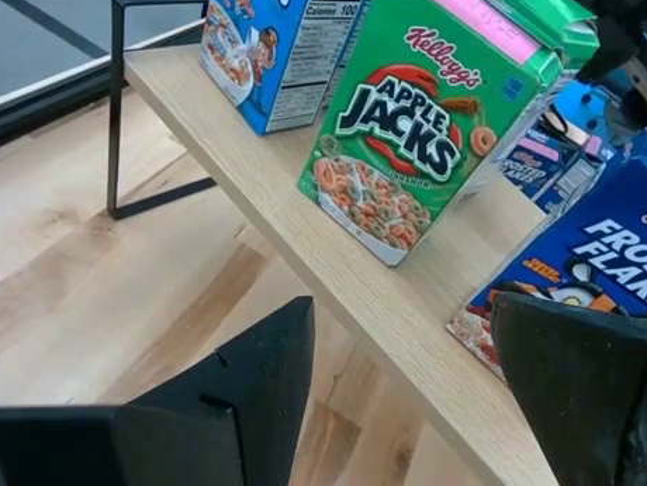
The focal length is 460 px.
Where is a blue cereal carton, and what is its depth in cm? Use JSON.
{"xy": [279, 20], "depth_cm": 22.0}
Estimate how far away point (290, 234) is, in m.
0.227
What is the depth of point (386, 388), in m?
0.376
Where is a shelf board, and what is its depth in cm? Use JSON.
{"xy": [394, 304], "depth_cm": 22.7}
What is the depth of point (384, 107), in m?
0.201
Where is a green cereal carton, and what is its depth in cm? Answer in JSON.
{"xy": [450, 76], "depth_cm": 17.9}
